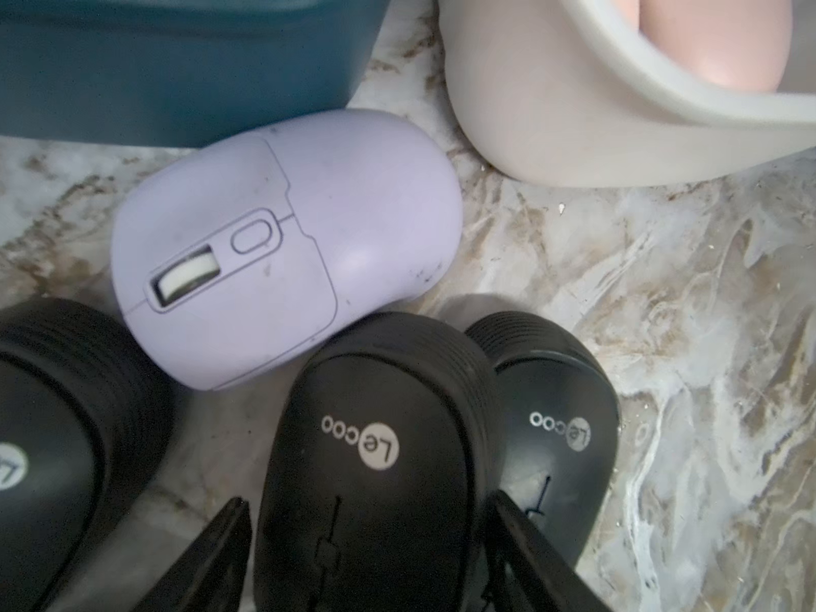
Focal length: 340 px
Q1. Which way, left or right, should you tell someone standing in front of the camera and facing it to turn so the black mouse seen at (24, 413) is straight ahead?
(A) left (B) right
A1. (B) right

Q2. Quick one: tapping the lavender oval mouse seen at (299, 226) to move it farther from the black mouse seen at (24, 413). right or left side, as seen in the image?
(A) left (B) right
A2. (A) left

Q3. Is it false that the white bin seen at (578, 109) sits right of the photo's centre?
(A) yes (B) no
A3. (B) no

